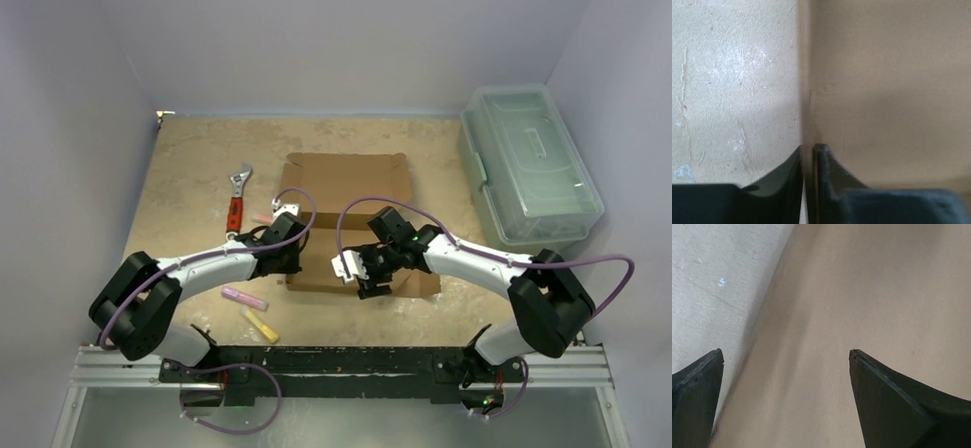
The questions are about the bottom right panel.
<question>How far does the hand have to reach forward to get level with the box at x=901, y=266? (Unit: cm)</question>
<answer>7.2 centimeters</answer>
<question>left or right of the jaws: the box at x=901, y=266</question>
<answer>right</answer>
